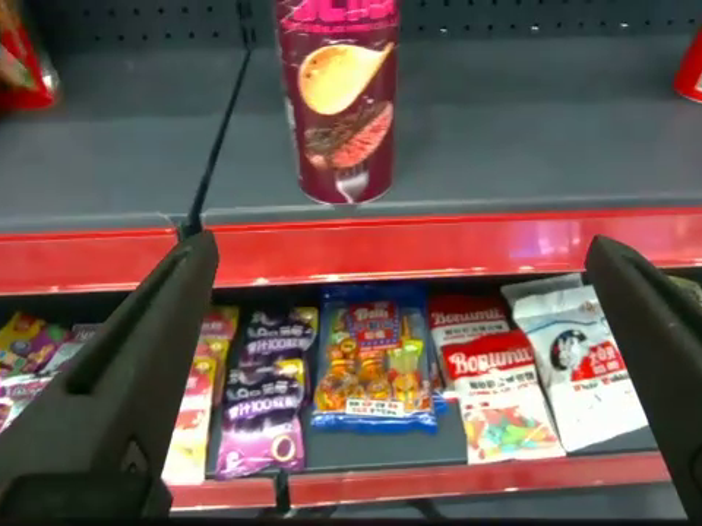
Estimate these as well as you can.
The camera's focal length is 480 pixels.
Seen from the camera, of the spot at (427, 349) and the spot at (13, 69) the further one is the spot at (427, 349).
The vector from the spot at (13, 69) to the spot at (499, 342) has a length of 62.3 cm.
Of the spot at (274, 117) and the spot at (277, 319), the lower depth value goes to the spot at (274, 117).
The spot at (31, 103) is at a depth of 43.7 cm.
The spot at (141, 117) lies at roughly 41.2 cm from the camera.
